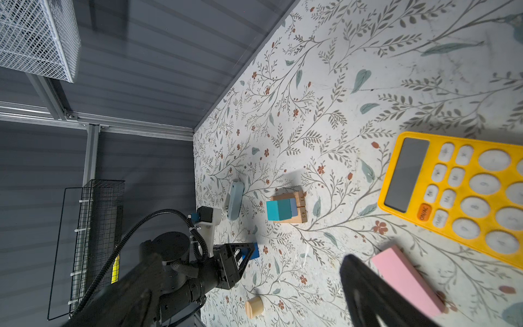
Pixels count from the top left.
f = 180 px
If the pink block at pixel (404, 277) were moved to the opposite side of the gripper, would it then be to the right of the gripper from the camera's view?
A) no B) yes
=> A)
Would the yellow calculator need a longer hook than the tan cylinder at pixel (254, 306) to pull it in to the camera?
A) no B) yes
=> A)
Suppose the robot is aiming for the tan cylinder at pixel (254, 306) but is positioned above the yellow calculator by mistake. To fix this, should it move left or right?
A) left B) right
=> A)
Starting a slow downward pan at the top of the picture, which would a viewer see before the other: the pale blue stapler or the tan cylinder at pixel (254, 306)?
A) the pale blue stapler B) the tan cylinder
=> A)
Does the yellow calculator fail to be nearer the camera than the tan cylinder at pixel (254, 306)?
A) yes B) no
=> B)
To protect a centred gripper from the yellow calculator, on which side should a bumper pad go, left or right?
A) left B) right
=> B)
